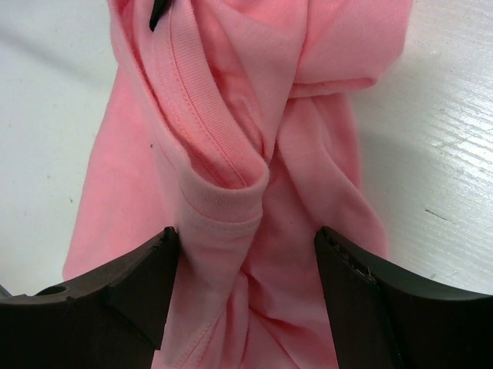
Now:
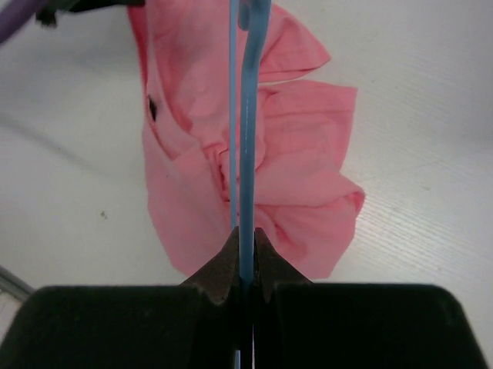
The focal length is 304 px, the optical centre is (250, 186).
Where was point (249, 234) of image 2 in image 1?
on the gripper
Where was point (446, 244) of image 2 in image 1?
out of view
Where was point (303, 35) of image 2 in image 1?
out of view
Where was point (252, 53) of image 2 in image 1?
moved
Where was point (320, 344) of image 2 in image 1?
on the gripper
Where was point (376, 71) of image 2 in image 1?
out of view
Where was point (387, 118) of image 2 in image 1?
out of view
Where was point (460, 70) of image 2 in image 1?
out of view
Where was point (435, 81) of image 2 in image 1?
out of view
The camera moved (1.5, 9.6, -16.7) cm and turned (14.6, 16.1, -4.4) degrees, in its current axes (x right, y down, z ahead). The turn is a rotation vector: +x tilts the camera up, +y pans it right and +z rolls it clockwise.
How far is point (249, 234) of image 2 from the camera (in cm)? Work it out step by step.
Match in image 1: it moves with the camera, so can't triangulate
Estimated depth: about 10.1 cm
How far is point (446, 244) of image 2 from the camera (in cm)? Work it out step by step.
Match in image 1: out of view, so can't triangulate
Estimated depth: about 27.4 cm
